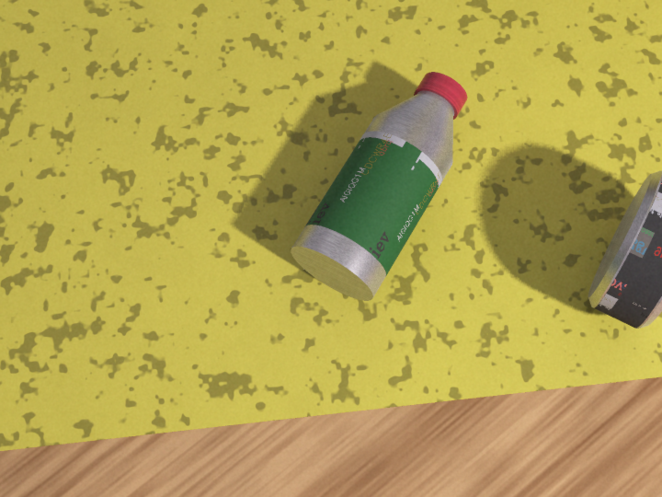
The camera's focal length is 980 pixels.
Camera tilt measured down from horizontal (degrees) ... 70
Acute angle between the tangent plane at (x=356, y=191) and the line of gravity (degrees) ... 73
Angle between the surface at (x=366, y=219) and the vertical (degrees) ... 78
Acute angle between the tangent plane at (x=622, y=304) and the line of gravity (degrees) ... 15
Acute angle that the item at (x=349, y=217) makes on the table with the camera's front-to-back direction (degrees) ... 33
